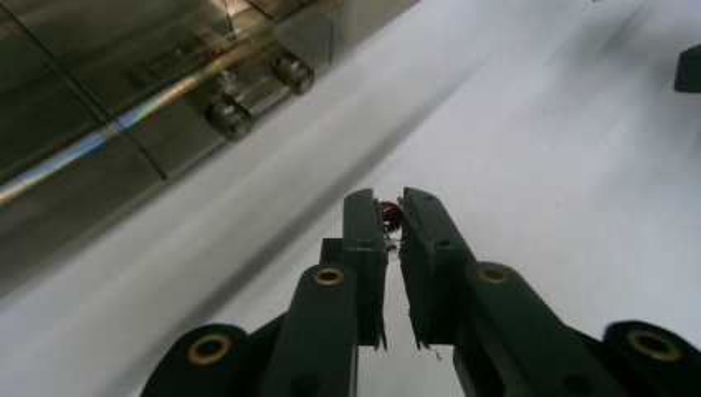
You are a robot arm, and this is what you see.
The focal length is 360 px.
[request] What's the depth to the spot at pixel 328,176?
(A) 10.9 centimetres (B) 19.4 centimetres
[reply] B
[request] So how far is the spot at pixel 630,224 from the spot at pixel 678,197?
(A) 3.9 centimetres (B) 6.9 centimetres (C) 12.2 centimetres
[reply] A
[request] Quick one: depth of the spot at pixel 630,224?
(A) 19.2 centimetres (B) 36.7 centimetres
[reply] A
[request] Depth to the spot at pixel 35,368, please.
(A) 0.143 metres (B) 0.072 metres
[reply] A
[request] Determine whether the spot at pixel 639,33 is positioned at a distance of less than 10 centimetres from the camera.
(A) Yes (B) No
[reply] B
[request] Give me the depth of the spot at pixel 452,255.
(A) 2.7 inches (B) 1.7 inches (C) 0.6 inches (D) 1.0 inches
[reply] A
